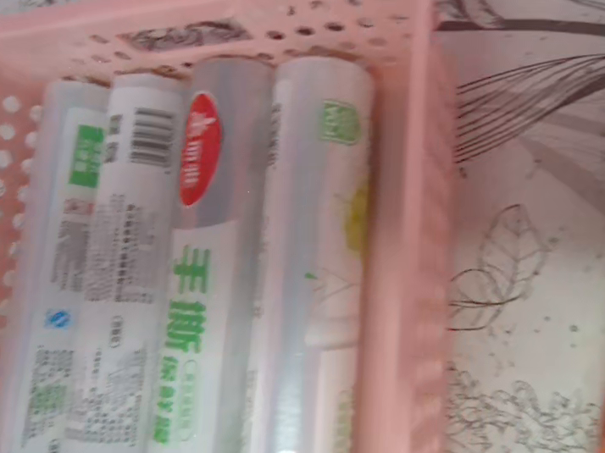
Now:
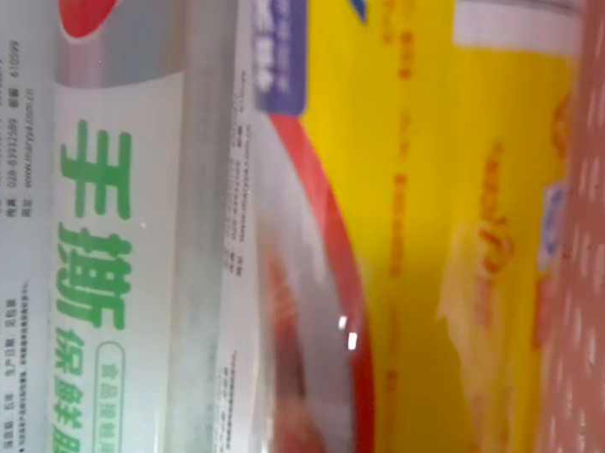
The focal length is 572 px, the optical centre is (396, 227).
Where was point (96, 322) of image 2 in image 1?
[184, 349]
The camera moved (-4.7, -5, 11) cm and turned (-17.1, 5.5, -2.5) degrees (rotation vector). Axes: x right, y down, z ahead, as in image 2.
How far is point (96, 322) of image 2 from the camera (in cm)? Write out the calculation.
In image 1: (184, 349)
Lens distortion: small, but non-square pixels can throw off triangulation
Estimated depth ≈ 13.4 cm
